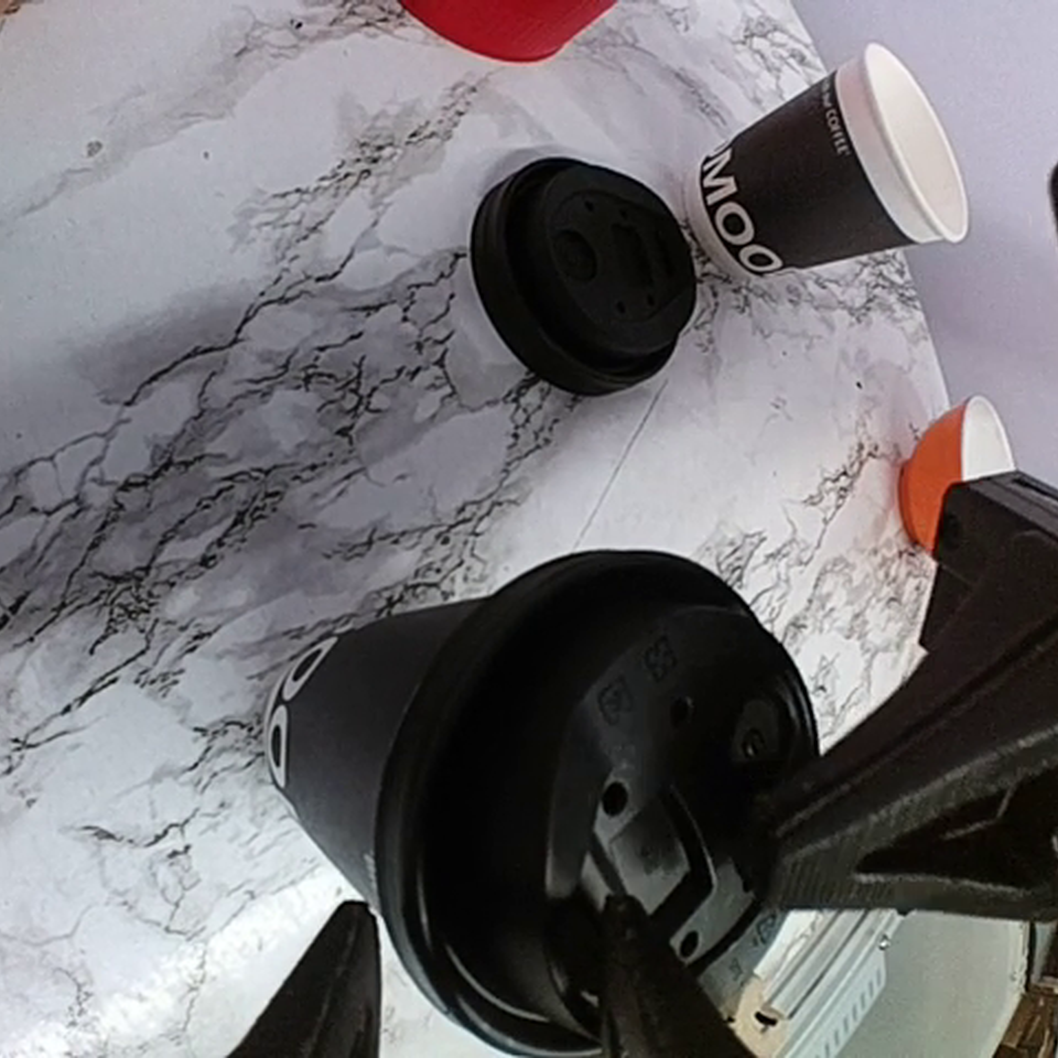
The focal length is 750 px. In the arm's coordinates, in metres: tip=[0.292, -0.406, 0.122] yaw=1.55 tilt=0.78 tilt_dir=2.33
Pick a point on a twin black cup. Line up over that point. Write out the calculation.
Twin black cup: pixel (508, 759)
Where the gripper would land: (487, 931)
Gap right in the image ~ 0.000 m
Gap up in the image ~ 0.025 m
Image right, in the arm's axes = (cos(yaw), sin(yaw)) = (cos(1.55), sin(1.55)) = (0.021, 1.000)
Image up, in the arm's axes = (-sin(yaw), cos(yaw)) = (-1.000, 0.021)
Move = gap right * image right + gap up * image up = 0.000 * (0.021, 1.000) + 0.025 * (-1.000, 0.021) = (-0.025, 0.001) m
Goal = tip + move = (0.292, -0.406) + (-0.025, 0.001) = (0.267, -0.405) m
Distance to move = sqrt((-0.025)**2 + 0.001**2) = 0.025 m
Lined up already (within 0.02 m)? 0.025 >= 0.02, so no
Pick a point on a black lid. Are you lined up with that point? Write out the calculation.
Black lid: pixel (583, 263)
Where the gripper would land: (487, 931)
Gap right in the image ~ 0.097 m
Gap up in the image ~ 0.154 m
Image right, in the arm's axes = (cos(yaw), sin(yaw)) = (cos(1.55), sin(1.55)) = (0.021, 1.000)
Image up, in the arm's axes = (-sin(yaw), cos(yaw)) = (-1.000, 0.021)
Move = gap right * image right + gap up * image up = 0.097 * (0.021, 1.000) + 0.154 * (-1.000, 0.021) = (-0.152, 0.100) m
Goal = tip + move = (0.292, -0.406) + (-0.152, 0.100) = (0.140, -0.306) m
Distance to move = sqrt((-0.152)**2 + 0.100**2) = 0.182 m
Lined up (within 0.02 m)? 0.182 >= 0.02, so no
